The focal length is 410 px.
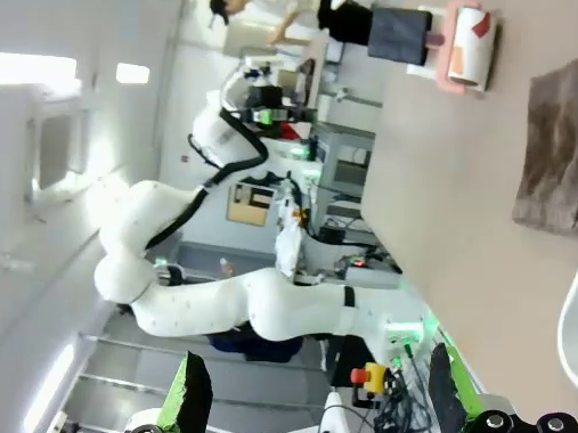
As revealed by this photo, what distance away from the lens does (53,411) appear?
2710mm

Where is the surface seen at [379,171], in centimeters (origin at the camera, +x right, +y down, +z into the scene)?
(20.6, -10.4, 93.6)

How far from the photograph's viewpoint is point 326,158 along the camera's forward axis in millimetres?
2312

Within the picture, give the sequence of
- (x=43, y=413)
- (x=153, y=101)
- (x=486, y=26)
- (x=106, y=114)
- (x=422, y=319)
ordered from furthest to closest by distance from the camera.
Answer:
1. (x=153, y=101)
2. (x=106, y=114)
3. (x=43, y=413)
4. (x=422, y=319)
5. (x=486, y=26)

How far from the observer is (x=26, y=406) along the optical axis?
96.70 inches

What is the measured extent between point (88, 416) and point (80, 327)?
0.94m

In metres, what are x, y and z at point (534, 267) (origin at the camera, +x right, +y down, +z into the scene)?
(0.253, 0.050, 0.377)

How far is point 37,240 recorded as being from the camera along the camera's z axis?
2633mm

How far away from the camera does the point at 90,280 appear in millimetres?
3781

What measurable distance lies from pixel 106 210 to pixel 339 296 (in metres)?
3.76

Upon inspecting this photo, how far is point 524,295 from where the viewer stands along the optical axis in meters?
0.38

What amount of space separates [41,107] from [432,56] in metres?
2.70

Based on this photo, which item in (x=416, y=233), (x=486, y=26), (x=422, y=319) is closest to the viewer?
(x=486, y=26)

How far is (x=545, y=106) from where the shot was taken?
14.33 inches

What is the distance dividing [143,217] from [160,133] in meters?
4.60

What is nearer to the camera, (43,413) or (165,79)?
(43,413)

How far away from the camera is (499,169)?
1.520 ft

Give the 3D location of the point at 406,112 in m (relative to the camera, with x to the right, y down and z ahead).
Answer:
(0.237, -0.213, 0.806)

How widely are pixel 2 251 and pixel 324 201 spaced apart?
202.0 centimetres

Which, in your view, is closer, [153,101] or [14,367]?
[14,367]

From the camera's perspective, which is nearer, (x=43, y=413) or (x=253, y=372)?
(x=43, y=413)

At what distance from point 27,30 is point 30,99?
45.9 centimetres

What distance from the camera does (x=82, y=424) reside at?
110.42 inches
